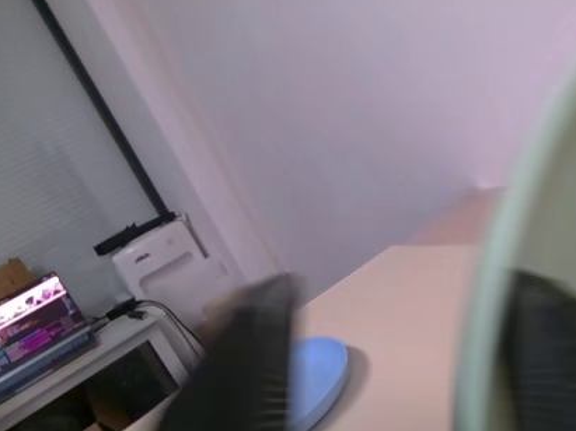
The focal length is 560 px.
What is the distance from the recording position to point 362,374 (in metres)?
0.540

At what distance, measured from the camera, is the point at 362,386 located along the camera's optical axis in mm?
518

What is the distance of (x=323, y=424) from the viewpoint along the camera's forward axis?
1.602 feet

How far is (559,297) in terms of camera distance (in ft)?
0.249

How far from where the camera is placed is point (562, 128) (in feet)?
0.283

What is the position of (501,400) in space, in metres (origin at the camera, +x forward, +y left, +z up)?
(0.076, -0.031, -0.027)

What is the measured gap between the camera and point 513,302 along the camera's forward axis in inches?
3.10

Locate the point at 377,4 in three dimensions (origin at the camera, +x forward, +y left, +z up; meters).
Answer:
(0.874, -0.142, 0.329)

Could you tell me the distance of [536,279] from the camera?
0.264 ft

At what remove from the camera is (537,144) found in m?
0.083

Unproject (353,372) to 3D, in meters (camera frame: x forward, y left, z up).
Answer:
(0.553, -0.068, -0.161)

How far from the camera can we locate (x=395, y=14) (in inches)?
33.69
